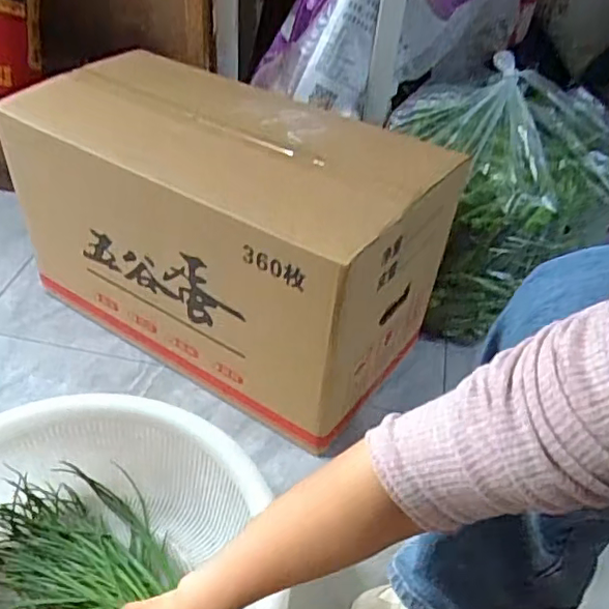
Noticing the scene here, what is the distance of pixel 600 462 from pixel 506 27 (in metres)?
1.392

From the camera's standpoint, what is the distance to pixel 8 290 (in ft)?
3.477

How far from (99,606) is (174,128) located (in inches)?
23.90

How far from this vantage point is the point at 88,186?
824mm

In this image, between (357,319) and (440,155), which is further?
(440,155)

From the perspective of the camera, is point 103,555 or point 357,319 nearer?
point 103,555

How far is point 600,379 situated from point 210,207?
1.690 ft

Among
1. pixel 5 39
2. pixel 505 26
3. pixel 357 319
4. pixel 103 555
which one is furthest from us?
pixel 505 26

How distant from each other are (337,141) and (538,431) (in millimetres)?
632

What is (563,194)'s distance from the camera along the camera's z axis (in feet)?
3.193

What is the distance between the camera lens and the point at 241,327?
2.568 ft

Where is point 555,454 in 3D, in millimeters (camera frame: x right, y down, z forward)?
(111, 68, 272)

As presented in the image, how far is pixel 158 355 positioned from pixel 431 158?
1.593ft

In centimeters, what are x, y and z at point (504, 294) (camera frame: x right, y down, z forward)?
(31.1, -0.8, 99.0)

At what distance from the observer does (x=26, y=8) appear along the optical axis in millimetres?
1212

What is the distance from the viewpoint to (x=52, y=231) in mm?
945

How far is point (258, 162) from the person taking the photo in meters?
0.761

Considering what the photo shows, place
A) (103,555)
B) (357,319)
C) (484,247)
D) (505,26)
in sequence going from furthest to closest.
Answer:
(505,26) → (484,247) → (357,319) → (103,555)

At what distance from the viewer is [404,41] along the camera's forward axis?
1.086m

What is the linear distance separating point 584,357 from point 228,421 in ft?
2.186

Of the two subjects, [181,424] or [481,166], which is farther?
[481,166]

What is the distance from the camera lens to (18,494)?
26.93 inches

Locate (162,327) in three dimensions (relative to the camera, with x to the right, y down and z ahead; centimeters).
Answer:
(-21.3, 3.8, 88.0)
